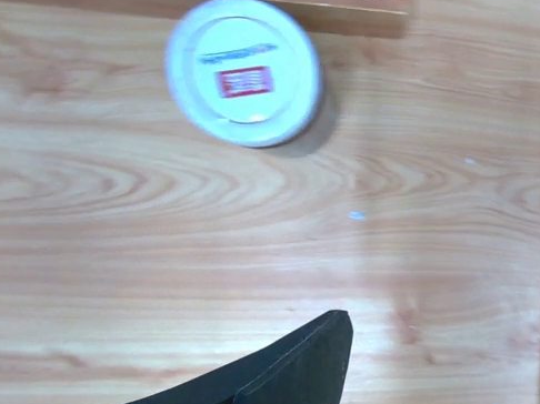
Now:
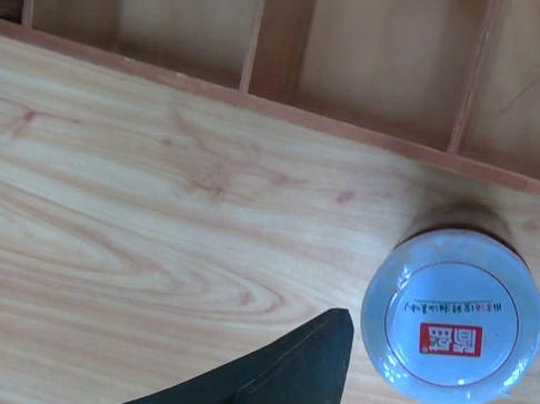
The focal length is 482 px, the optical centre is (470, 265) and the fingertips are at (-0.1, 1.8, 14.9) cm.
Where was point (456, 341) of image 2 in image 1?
[248, 82]
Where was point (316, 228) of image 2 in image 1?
[157, 105]
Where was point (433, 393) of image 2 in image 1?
[246, 131]
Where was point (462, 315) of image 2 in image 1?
[246, 59]
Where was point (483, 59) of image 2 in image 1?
out of view
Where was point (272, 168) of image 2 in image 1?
[101, 59]
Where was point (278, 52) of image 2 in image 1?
out of view
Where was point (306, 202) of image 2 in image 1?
[141, 84]
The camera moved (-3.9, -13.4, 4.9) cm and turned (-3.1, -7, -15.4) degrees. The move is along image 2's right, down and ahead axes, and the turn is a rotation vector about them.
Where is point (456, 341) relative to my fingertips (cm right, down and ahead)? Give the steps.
Match in image 1: (248, 82)
Lens distortion: small
Without the rotation = (248, 82) rotated by (3.1, 7, 15.4) degrees = (369, 16)
Disparity in y = 16 − 341 = -325 px
Pixels from centre = 16 − 265 = -249 px
Depth = (focal length × move down − pixels from centre × move ahead) ÷ disparity = (482 × (-13.4) − (-249) × 4.9) ÷ (-325) = (-6458.8 − (-1220.1)) ÷ (-325) = -5238.7 ÷ (-325) = 16.1 cm
Right of the camera = (x − centre x) × depth ÷ focal length = (456 − 470) × 16.1 ÷ 482 = -0.5 cm
Down from the camera = (y − centre y) × depth ÷ focal length = (341 − 265) × 16.1 ÷ 482 = 2.5 cm
From the fingertips = (right, down, depth) − fingertips = (-0.5, 2.5, 16.1) − (-0.1, 1.8, 14.9) = (-0.4, 0.7, 1.2) cm
Between the fingers? maybe
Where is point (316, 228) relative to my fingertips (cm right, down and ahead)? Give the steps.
Match in image 1: (157, 105)
Lens distortion: small
Without the rotation = (157, 105) rotated by (3.1, 7, 15.4) degrees = (282, 19)
Disparity in y = 19 − 228 = -209 px
Pixels from centre = 19 − 265 = -246 px
Depth = (focal length × move down − pixels from centre × move ahead) ÷ disparity = (482 × (-13.4) − (-246) × 4.9) ÷ (-209) = (-6458.8 − (-1205.4)) ÷ (-209) = -5253.4 ÷ (-209) = 25.1 cm
Right of the camera = (x − centre x) × depth ÷ focal length = (316 − 470) × 25.1 ÷ 482 = -8.0 cm
Down from the camera = (y − centre y) × depth ÷ focal length = (228 − 265) × 25.1 ÷ 482 = -1.9 cm
From the fingertips = (right, down, depth) − fingertips = (-8.0, -1.9, 25.1) − (-0.1, 1.8, 14.9) = (-7.9, -3.7, 10.2) cm
Between the fingers? no
